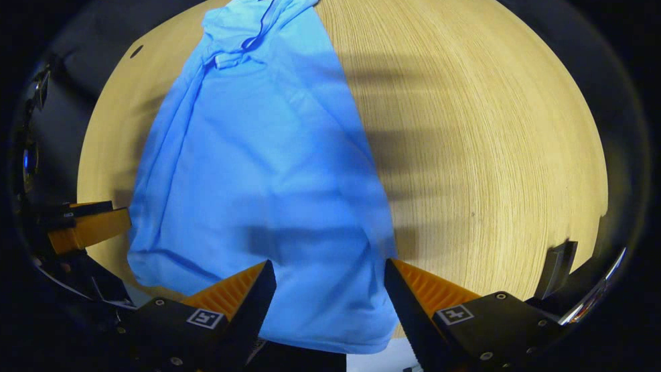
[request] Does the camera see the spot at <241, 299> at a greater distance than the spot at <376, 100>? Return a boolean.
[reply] False
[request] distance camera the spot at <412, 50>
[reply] 6.9 inches
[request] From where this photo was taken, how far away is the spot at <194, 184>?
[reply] 7.1 inches
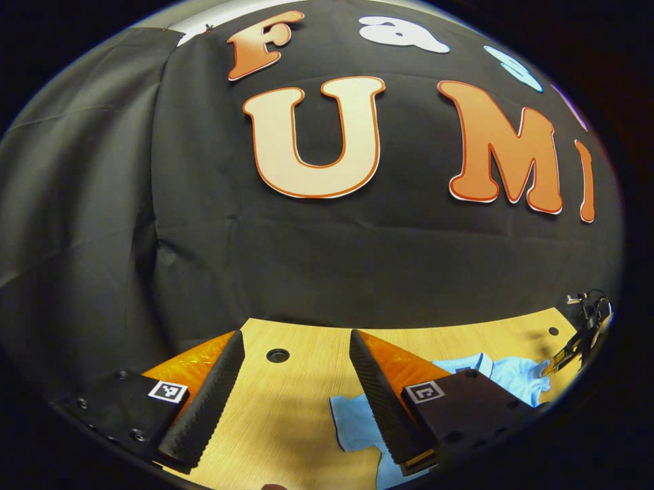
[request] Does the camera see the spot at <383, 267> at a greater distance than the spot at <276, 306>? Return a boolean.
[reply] False
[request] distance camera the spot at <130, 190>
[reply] 14.0 inches
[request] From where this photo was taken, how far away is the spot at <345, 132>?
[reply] 15.1 inches
